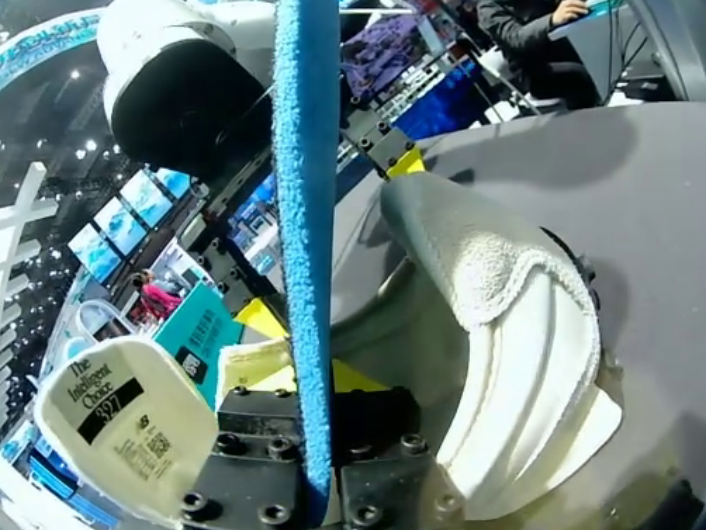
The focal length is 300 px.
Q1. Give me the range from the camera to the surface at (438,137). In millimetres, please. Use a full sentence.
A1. The surface at (438,137) appears at a camera distance of 602 millimetres.

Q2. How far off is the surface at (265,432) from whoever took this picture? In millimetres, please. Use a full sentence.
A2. The surface at (265,432) appears at a camera distance of 71 millimetres.

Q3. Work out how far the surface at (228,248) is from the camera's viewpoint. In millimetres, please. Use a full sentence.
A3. The camera is separated from the surface at (228,248) by 158 millimetres.

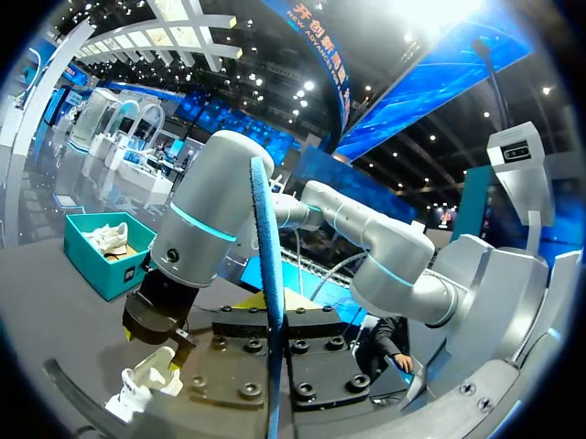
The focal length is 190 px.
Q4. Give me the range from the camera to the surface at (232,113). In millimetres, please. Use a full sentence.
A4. The surface at (232,113) appears at a camera distance of 6299 millimetres.

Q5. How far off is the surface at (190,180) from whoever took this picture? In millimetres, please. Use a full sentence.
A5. The surface at (190,180) appears at a camera distance of 195 millimetres.

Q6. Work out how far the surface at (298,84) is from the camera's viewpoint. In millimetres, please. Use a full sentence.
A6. The camera is separated from the surface at (298,84) by 4406 millimetres.

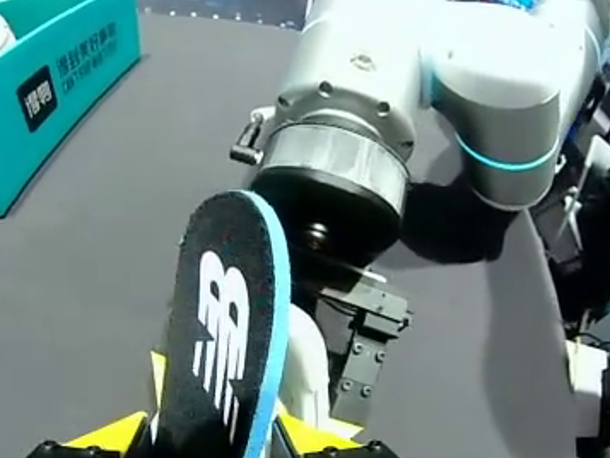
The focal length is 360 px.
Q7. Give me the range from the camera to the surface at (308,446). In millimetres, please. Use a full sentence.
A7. The surface at (308,446) appears at a camera distance of 84 millimetres.

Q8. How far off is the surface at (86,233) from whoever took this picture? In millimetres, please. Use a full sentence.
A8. The surface at (86,233) appears at a camera distance of 270 millimetres.

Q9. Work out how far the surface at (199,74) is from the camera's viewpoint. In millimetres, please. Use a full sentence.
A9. The camera is separated from the surface at (199,74) by 485 millimetres.

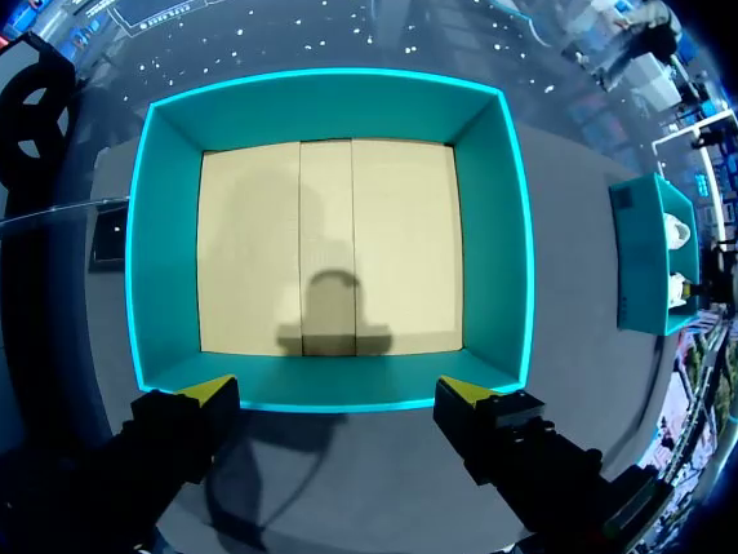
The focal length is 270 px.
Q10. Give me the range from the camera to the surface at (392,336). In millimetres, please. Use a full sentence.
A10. The surface at (392,336) appears at a camera distance of 337 millimetres.

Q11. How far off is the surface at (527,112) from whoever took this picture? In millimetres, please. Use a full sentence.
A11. The surface at (527,112) appears at a camera distance of 369 millimetres.

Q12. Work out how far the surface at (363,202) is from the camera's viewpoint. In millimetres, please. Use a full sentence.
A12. The camera is separated from the surface at (363,202) by 333 millimetres.

